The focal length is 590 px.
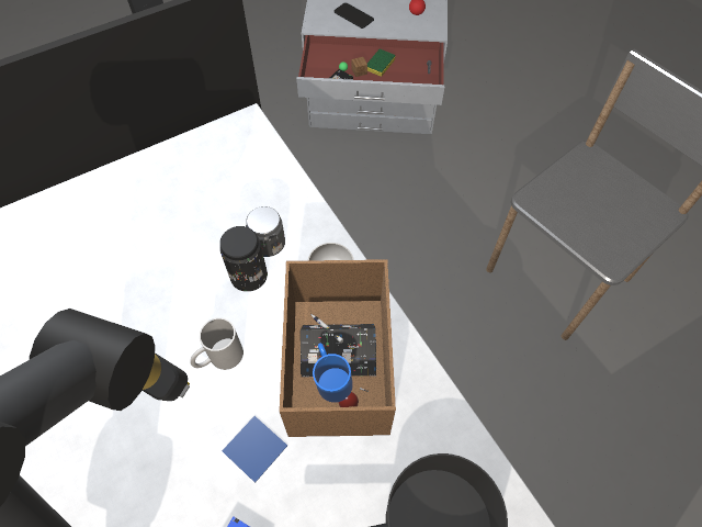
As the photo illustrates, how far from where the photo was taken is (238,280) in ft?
4.172

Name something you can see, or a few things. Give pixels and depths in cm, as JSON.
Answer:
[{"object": "jar", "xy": [244, 258], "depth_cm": 120.0}, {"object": "mug", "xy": [217, 339], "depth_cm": 124.6}, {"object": "tile", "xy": [255, 448], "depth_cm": 114.2}]

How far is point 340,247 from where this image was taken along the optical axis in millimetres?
1349

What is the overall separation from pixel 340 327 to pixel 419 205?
142.4cm

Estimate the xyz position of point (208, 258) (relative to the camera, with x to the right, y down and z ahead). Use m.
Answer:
(-0.328, -0.011, 1.363)

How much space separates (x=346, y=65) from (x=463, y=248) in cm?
86.4

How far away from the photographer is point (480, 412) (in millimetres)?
2062

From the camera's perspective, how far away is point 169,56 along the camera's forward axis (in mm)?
1361

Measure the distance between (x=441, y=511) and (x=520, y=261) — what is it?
1461mm

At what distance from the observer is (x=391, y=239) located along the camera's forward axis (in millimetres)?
2425

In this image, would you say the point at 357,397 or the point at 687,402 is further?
the point at 687,402

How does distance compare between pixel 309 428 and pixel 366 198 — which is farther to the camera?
pixel 366 198

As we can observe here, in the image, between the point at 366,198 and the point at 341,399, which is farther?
the point at 366,198

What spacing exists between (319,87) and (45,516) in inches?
72.05

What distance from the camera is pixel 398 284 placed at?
2318mm

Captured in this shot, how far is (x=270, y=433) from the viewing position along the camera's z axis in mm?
1157

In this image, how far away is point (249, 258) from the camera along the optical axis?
3.970 ft

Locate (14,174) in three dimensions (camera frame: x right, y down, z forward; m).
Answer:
(-0.788, -0.210, 1.384)
